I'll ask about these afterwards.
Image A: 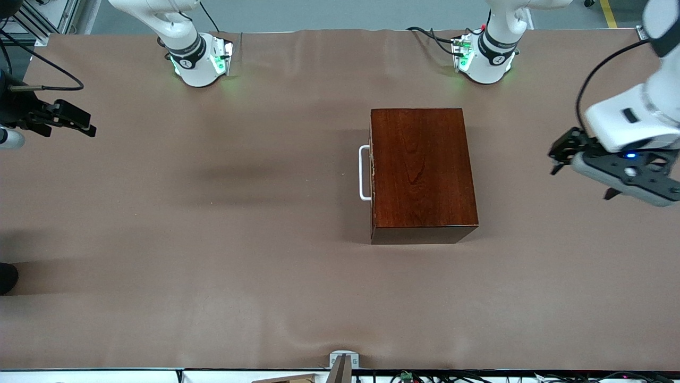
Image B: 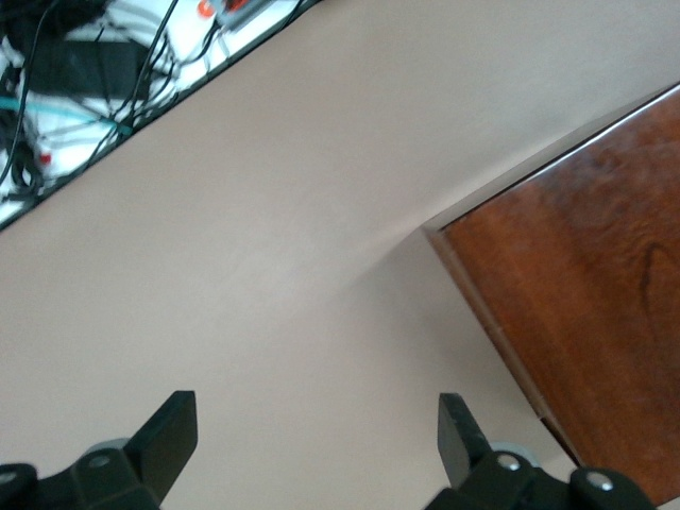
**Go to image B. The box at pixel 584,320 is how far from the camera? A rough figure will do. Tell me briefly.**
The distance from the camera to the box at pixel 584,320 is 39 cm.

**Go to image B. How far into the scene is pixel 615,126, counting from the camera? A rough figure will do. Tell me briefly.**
The depth of pixel 615,126 is 37 cm.

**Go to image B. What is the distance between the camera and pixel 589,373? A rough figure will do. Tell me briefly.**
In camera coordinates, pixel 589,373 has a depth of 40 cm.

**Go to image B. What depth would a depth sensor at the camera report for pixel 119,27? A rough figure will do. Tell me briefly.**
The estimated depth of pixel 119,27 from the camera is 61 cm.

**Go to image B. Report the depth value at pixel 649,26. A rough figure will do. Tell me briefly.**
The z-distance from the camera to pixel 649,26 is 55 cm.

